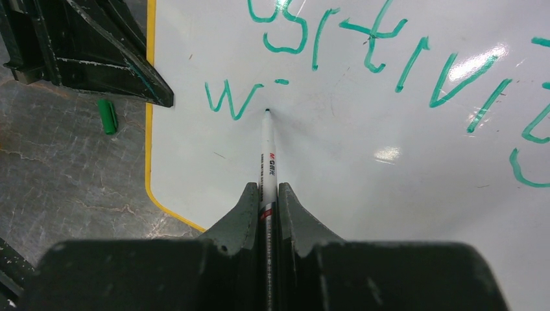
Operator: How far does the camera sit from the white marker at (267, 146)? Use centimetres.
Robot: Relative to the camera, the white marker at (267, 146) sits at a depth of 16.4 cm.
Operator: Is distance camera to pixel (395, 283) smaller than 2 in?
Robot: Yep
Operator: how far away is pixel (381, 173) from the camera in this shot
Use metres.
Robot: The z-distance from the camera to pixel (381, 173) is 0.185 m.
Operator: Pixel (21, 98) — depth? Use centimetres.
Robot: In camera coordinates, pixel (21, 98) has a depth of 33.5 cm.
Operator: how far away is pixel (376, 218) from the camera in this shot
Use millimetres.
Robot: The estimated depth of pixel (376, 218) from the camera is 204 mm.
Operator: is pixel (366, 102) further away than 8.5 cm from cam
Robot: Yep
